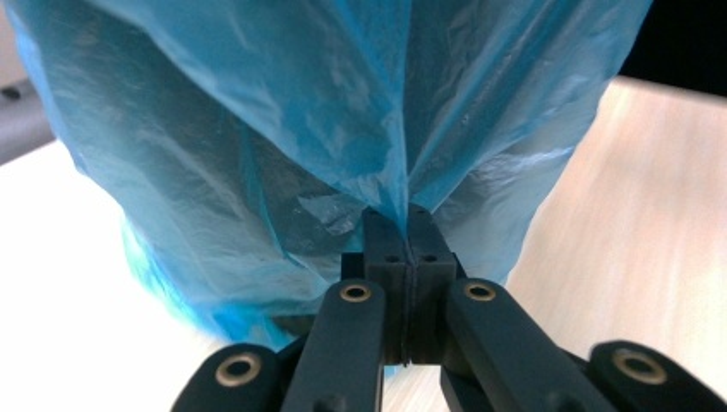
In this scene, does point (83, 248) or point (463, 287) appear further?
point (83, 248)

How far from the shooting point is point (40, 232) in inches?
10.72

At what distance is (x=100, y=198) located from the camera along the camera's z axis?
11.72 inches

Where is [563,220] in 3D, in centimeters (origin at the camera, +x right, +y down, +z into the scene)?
(14.5, 1.0, 26.9)

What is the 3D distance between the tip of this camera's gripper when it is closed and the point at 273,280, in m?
0.08

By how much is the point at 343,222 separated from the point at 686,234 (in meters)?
0.26

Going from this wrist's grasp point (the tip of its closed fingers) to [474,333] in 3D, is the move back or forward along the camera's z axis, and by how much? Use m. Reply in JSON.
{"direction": "back", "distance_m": 0.052}

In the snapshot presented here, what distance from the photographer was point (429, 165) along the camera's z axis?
0.13 meters

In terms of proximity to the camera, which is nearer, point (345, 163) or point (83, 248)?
point (345, 163)

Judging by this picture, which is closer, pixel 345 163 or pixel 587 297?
pixel 345 163

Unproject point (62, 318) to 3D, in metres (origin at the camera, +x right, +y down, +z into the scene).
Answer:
(-0.181, 0.067, 0.222)

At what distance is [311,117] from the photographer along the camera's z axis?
0.09 meters

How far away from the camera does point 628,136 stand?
13.46 inches

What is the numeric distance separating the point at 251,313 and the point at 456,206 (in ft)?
0.38

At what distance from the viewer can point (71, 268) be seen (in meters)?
0.25

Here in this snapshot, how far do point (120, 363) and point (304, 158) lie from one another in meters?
0.18

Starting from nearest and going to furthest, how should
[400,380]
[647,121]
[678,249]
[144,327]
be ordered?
1. [400,380]
2. [144,327]
3. [678,249]
4. [647,121]

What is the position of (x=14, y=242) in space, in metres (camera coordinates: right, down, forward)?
(-0.251, 0.026, 0.266)

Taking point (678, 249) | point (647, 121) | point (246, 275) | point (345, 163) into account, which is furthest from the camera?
point (647, 121)

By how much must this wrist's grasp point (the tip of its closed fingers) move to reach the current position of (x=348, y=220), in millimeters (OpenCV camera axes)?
(-15, -2, 20)

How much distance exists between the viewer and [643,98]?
0.39 m

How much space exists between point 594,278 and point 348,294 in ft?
0.72

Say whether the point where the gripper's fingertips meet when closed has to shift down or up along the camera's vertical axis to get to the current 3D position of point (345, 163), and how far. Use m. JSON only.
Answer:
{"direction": "up", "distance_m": 0.019}

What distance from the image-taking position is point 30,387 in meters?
0.20

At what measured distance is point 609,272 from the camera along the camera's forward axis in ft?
0.78

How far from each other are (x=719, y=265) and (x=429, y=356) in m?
0.27

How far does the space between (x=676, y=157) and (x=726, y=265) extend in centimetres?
11.9
